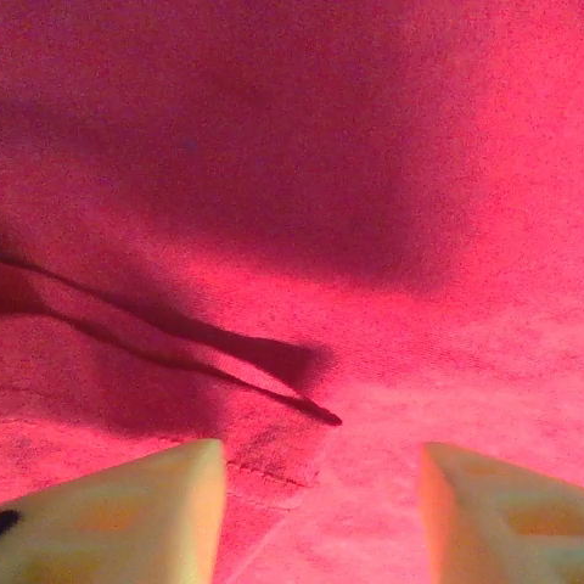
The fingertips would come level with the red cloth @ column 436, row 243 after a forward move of 3.3 centimeters.
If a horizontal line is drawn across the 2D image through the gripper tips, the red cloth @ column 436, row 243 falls above it.
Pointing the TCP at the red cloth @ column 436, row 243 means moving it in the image up.
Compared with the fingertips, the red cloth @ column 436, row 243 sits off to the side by 2.6 centimeters to the right.
